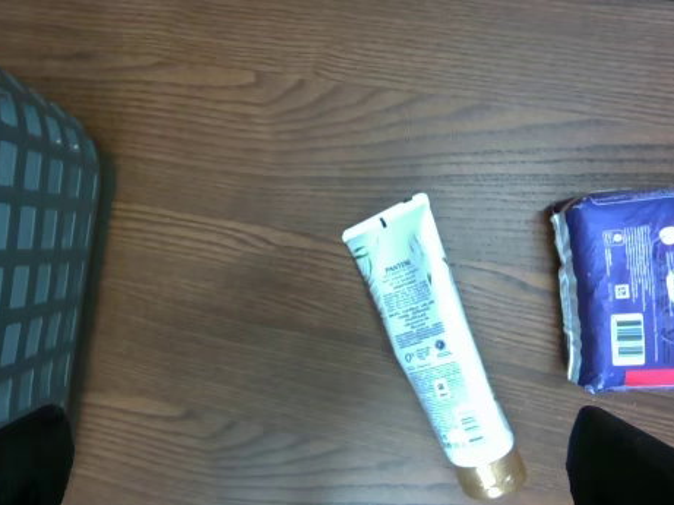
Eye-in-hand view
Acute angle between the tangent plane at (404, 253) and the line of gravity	62°
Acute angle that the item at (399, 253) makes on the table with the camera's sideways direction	66°
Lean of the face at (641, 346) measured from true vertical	85°
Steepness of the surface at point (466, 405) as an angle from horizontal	5°
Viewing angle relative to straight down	5°
